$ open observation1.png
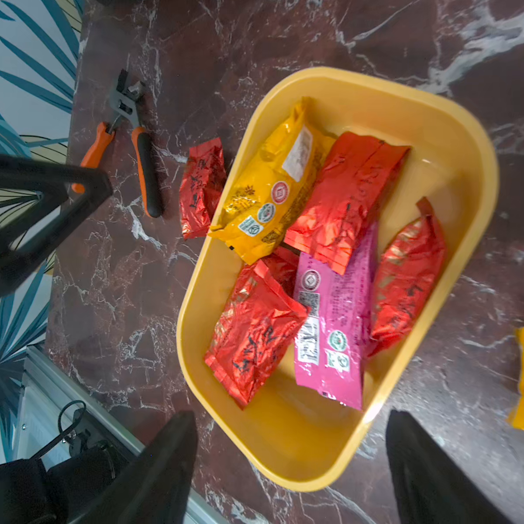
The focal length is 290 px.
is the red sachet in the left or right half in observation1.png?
right
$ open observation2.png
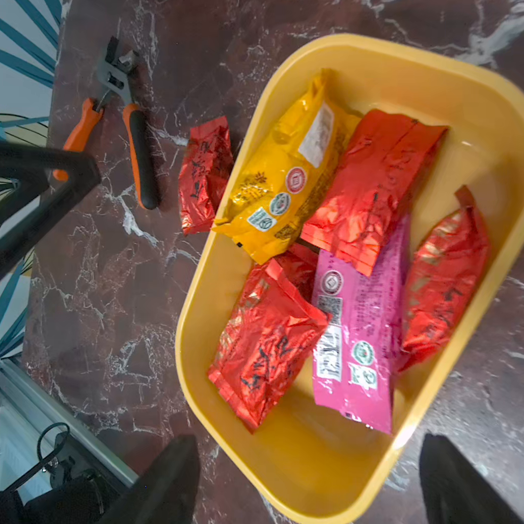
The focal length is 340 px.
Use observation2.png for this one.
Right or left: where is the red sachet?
right
